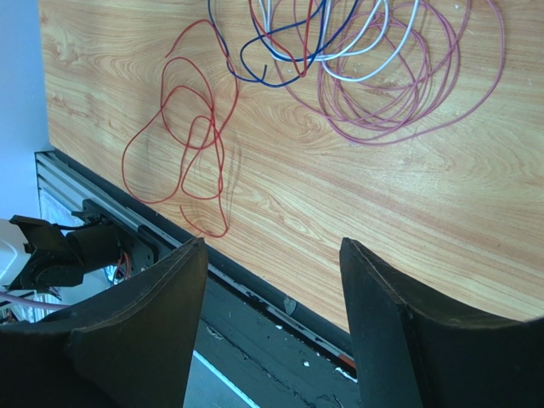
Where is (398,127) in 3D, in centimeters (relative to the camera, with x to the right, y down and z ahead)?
(8.7, -5.3, 25.1)

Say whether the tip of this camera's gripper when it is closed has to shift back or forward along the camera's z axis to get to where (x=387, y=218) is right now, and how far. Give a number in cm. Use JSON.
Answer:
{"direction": "forward", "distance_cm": 12.4}

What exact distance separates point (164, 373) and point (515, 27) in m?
0.24

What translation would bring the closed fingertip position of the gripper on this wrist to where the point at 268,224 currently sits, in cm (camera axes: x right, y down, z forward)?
(-0.3, 0.3, 20.4)

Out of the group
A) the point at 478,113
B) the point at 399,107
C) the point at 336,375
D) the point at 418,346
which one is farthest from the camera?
the point at 336,375

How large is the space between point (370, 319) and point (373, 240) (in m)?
0.19

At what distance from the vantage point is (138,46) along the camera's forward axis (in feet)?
1.39

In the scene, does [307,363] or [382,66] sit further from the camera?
[307,363]

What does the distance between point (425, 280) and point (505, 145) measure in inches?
4.21

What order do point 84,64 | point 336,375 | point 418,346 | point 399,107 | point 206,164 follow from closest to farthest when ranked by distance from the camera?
1. point 418,346
2. point 399,107
3. point 336,375
4. point 206,164
5. point 84,64

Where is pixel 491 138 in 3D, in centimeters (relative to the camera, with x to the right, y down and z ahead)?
(13.3, -4.0, 21.9)

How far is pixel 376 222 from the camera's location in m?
0.28

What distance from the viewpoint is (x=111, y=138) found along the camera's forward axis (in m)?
0.51

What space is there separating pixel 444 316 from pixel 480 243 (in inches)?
7.77

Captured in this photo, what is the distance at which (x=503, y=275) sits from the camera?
0.759 ft

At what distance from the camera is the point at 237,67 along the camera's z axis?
1.101ft

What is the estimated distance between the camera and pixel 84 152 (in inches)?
22.62

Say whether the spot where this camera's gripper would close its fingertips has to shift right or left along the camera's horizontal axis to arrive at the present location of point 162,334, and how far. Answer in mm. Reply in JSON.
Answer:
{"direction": "left", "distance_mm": 27}

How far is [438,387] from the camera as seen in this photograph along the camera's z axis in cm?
6.2

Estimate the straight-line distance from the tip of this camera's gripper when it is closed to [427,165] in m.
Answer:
0.15

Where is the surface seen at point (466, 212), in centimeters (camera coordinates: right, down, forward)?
(12.7, 0.5, 23.7)

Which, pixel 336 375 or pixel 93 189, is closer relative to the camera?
pixel 336 375

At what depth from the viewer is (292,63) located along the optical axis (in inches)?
11.70

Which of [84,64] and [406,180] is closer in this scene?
[406,180]

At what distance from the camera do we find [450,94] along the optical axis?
228 millimetres

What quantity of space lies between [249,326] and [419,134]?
10.63 inches
